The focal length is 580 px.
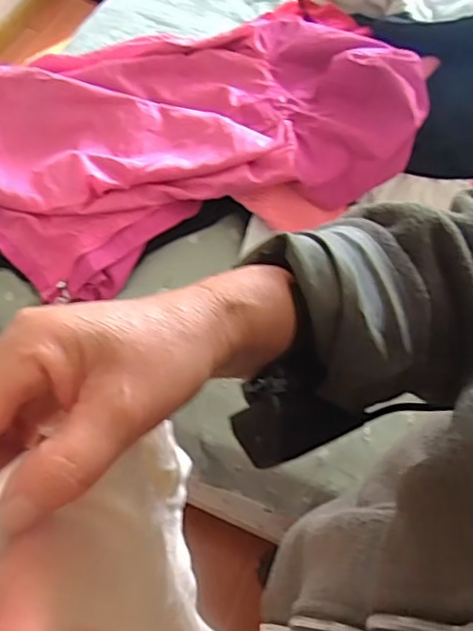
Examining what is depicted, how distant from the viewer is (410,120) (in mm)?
819

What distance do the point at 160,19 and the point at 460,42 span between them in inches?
19.10

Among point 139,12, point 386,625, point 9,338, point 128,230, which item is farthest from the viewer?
point 139,12

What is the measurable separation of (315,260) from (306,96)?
0.686 meters

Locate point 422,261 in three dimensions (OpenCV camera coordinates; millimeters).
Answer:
(89, -27, 297)

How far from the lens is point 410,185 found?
2.839 ft

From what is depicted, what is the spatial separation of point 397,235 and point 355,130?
0.585 metres

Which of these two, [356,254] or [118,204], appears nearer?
[356,254]

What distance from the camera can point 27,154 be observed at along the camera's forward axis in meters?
0.854

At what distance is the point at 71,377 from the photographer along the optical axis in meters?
0.199

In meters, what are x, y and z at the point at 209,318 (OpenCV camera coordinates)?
(-0.011, 0.001, 0.236)

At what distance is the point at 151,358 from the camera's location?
0.692 ft

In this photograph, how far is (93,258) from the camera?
2.536 ft

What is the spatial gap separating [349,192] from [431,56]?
0.823 ft

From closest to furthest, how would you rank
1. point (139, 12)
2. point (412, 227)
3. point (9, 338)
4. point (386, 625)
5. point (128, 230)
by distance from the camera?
point (9, 338)
point (386, 625)
point (412, 227)
point (128, 230)
point (139, 12)

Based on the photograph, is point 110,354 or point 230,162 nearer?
point 110,354

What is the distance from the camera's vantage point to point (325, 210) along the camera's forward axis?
0.853 metres

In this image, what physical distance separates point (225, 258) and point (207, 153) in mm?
151

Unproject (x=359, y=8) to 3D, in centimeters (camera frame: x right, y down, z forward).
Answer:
(20.9, -53.0, 101.5)

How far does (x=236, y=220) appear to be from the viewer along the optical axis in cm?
83.9

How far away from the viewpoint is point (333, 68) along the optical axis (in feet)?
2.846

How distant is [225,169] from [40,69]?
0.342 m
